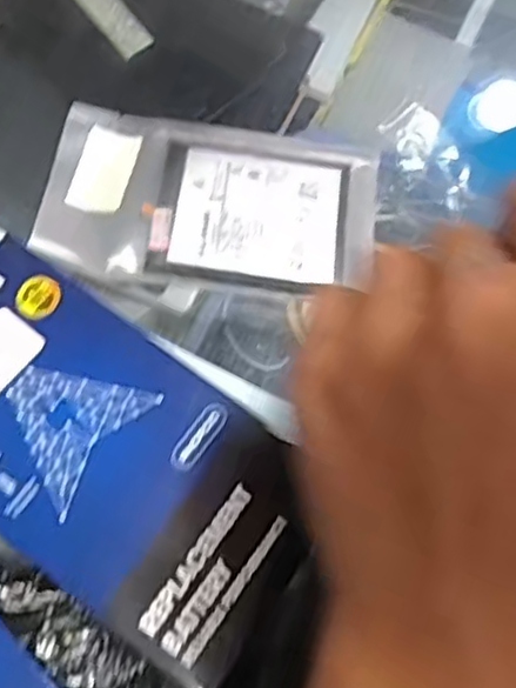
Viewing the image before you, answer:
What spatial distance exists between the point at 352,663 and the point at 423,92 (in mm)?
594

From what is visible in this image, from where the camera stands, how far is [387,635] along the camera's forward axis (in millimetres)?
173

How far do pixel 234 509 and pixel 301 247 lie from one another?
11.1 cm

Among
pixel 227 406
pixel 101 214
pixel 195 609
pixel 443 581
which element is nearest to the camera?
pixel 443 581

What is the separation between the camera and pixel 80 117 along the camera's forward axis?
1.117 feet

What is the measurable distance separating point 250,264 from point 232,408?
0.064 meters

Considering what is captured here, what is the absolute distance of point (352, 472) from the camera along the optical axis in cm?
18.0

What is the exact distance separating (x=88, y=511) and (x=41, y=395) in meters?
0.044

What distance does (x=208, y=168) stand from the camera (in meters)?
0.337

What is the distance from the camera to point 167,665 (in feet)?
0.851

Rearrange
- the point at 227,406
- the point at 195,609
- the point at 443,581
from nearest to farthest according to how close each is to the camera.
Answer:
the point at 443,581 → the point at 195,609 → the point at 227,406

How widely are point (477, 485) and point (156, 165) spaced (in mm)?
218

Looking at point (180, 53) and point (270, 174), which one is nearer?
point (270, 174)

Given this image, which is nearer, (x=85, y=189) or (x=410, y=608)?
(x=410, y=608)

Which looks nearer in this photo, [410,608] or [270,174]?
[410,608]

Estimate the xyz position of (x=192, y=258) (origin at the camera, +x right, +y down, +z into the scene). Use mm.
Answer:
(-27, -35, 322)

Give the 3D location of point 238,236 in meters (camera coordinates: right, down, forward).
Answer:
(-0.009, -0.045, 0.327)

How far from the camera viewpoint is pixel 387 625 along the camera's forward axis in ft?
0.570

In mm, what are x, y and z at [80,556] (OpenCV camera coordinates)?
(-59, 69, 267)

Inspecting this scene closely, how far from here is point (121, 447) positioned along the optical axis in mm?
282

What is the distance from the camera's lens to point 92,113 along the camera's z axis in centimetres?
34.1

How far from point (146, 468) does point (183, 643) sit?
5.6 centimetres

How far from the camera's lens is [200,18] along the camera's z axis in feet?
1.910
